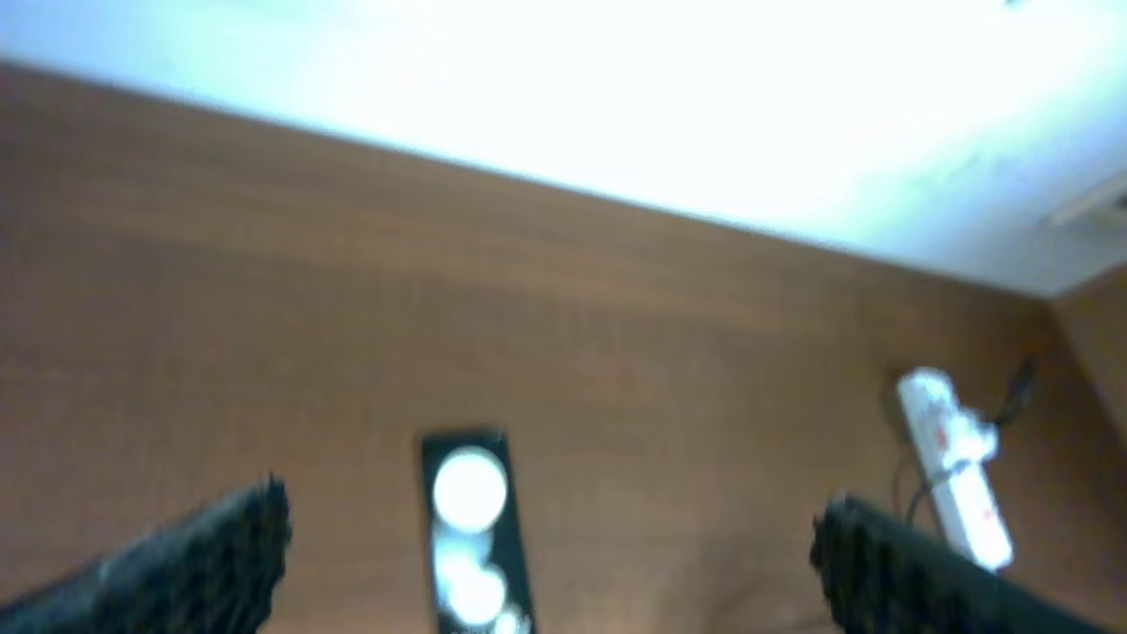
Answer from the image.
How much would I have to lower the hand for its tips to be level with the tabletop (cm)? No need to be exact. 36 centimetres.
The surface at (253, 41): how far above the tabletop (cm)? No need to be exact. 8 centimetres.
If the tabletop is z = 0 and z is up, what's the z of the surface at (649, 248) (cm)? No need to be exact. 0 centimetres.
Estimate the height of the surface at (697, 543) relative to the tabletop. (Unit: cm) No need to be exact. 0 centimetres.
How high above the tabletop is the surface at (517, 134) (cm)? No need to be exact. 6 centimetres.
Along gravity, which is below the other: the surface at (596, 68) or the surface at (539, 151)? The surface at (539, 151).
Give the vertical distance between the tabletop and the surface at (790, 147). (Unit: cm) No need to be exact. 13 centimetres.
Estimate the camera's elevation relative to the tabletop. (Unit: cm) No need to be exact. 45 centimetres.
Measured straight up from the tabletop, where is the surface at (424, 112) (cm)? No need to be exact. 5 centimetres.
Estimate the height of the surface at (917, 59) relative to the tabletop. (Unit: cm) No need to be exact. 26 centimetres.
